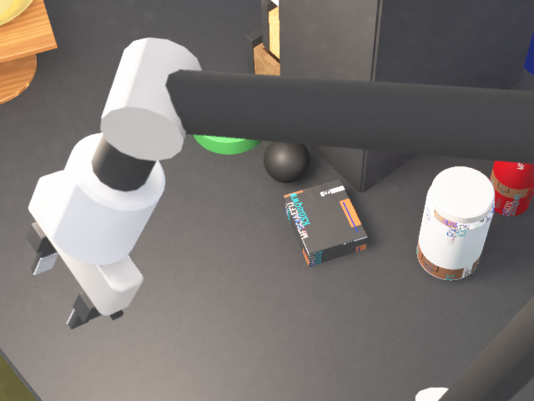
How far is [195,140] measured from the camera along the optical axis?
1.23 meters

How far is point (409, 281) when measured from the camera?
1.11 m

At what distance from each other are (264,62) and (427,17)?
0.28 meters

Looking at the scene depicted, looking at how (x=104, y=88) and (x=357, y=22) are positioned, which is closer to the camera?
(x=357, y=22)

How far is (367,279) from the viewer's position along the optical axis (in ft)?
3.65

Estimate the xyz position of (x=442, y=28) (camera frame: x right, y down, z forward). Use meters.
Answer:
(0.189, -0.184, 1.036)

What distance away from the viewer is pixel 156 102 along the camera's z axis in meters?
0.58

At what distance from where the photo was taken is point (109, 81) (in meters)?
1.29

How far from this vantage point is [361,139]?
54.9 centimetres

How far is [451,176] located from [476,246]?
0.283ft

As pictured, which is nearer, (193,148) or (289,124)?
(289,124)

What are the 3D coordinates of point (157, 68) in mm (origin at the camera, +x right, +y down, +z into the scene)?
(-67, -80, 588)

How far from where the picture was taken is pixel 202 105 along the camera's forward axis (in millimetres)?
575

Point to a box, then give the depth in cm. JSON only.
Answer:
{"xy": [324, 222], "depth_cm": 112.2}

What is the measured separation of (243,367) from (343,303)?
13.6 cm

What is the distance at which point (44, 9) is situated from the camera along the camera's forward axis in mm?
1202

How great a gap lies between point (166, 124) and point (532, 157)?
214 millimetres

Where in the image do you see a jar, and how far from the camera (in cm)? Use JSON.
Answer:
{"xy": [455, 222], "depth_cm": 101.1}

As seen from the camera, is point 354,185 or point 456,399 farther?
point 354,185
